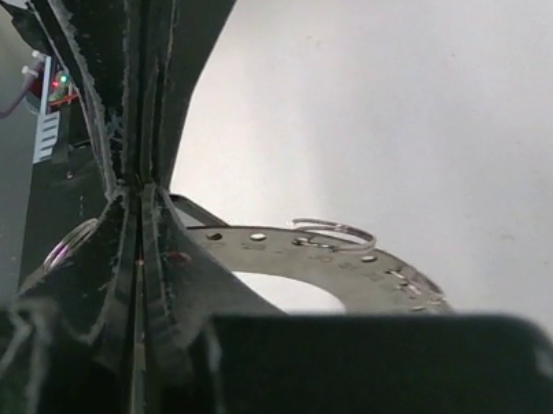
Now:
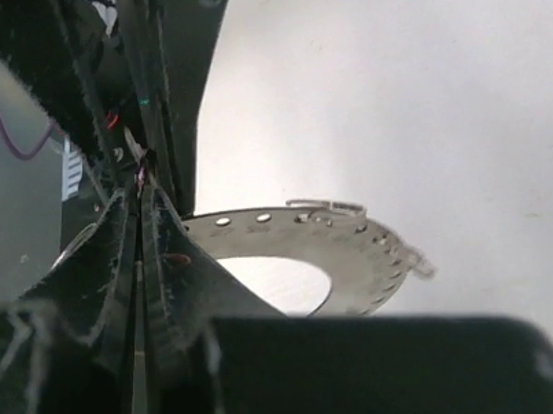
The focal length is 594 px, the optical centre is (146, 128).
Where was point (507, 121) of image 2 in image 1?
[494, 142]
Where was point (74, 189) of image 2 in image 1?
[47, 153]
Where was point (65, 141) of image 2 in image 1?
[42, 103]
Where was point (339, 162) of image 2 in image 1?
[321, 163]
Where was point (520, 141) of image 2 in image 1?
[505, 164]
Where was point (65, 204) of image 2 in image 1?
[35, 167]
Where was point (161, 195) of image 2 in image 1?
on the gripper
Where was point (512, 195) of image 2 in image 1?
[491, 215]
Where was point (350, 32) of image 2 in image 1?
[349, 32]
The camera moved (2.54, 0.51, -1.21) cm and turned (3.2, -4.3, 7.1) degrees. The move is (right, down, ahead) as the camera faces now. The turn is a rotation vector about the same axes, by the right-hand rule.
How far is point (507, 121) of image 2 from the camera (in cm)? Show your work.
Match in image 1: (494, 142)
Lens distortion: small
Corrected for the turn = (494, 142) rotated by (-3.2, 4.3, -7.1) degrees = (558, 129)
Shift in x = 558 − 507 = 51 px
Pixels from centre = 558 − 146 = 412 px
Depth = (focal length × move right − pixels from centre × move ahead) ÷ shift = (594 × 2.54 − 412 × (-1.21)) ÷ 51 = (1508.76 − (-498.52)) ÷ 51 = 2007.28 ÷ 51 = 39.4 cm
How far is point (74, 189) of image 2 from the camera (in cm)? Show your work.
Match in image 1: (47, 153)
Lens distortion: small
Corrected for the turn = (47, 153) rotated by (-3.2, 4.3, -7.1) degrees = (98, 195)
Shift in x = 98 − 74 = 24 px
Pixels from centre = 98 − 146 = -48 px
Depth = (focal length × move right − pixels from centre × move ahead) ÷ shift = (594 × 2.54 − (-48) × (-1.21)) ÷ 24 = (1508.76 − 58.08) ÷ 24 = 1450.68 ÷ 24 = 60.4 cm
